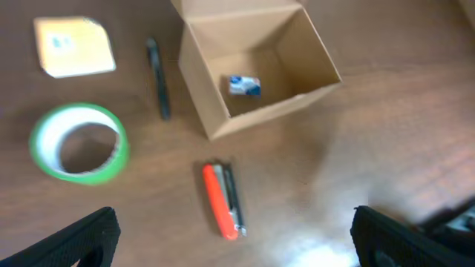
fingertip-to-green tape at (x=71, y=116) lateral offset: 195 millimetres left
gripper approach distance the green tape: 190 millimetres
